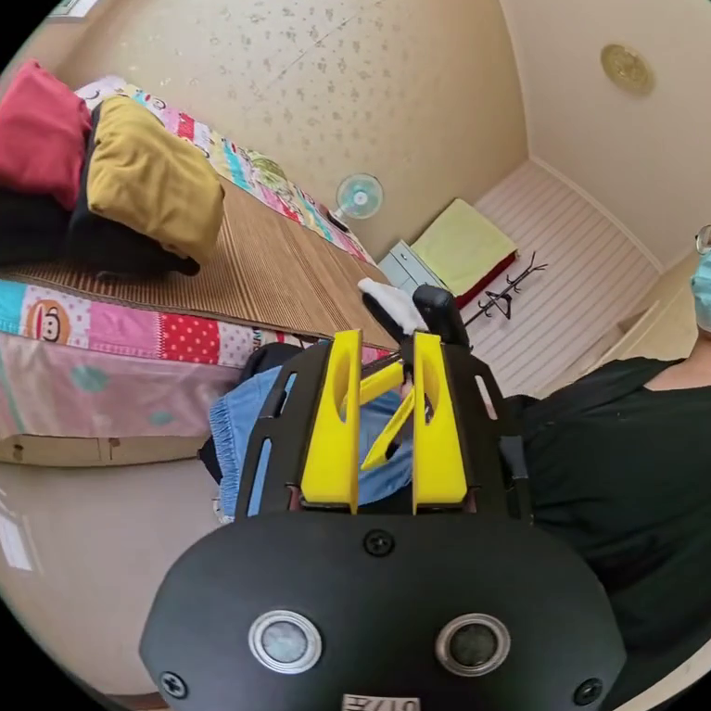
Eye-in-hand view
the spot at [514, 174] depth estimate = 2.25 metres
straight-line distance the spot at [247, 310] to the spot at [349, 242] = 1.41 metres
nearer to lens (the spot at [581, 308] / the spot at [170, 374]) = the spot at [170, 374]
